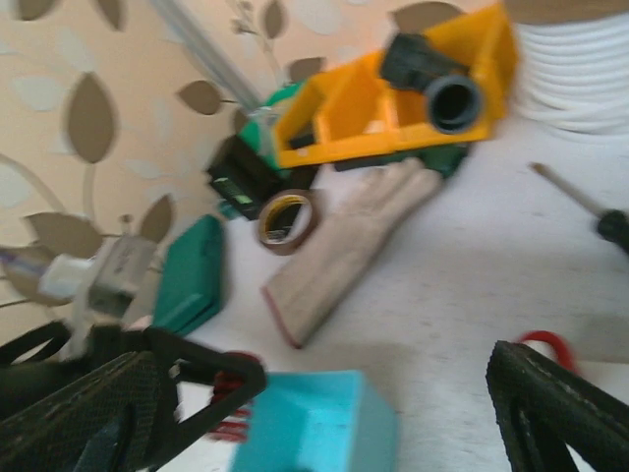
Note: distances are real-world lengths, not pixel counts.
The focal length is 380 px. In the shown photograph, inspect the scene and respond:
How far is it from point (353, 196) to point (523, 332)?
10.53 inches

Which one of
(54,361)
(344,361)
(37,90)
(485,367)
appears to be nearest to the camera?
(54,361)

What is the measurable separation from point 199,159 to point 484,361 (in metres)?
0.645

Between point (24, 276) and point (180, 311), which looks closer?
point (180, 311)

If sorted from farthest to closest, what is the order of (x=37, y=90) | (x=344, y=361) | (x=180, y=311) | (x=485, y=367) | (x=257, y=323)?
(x=37, y=90), (x=180, y=311), (x=257, y=323), (x=344, y=361), (x=485, y=367)

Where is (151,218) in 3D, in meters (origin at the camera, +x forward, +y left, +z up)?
(0.713, 0.300, 0.029)

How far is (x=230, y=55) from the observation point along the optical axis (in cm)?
74.5

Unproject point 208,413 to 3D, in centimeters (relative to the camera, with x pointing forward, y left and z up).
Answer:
(20.3, 5.5, -9.6)

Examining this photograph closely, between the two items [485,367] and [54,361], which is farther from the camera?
[485,367]

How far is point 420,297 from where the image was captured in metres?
0.360

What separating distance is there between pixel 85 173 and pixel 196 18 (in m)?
0.349

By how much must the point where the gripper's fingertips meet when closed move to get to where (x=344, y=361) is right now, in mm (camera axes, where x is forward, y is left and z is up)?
(273, -31, -89)

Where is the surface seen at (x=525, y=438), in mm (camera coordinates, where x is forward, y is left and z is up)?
(80, -45, -43)

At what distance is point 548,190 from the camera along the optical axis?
0.343m

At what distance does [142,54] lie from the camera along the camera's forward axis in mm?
685

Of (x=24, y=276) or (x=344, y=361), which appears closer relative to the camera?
(x=344, y=361)

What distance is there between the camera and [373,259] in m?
0.427

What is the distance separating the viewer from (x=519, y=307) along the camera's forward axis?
297 mm

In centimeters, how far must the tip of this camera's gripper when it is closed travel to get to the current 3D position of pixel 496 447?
22.4

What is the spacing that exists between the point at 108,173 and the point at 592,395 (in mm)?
732

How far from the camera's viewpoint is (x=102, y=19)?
2.105 feet

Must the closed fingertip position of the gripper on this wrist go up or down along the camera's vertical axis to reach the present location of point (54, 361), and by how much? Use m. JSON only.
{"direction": "down", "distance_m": 0.033}

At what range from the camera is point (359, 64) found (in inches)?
23.26

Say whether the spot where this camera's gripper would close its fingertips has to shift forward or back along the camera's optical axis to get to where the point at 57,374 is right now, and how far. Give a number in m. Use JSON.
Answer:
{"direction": "forward", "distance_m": 0.094}

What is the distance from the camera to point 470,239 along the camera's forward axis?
0.364 meters

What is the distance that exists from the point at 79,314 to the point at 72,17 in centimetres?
62.0

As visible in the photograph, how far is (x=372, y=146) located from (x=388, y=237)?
0.138 m
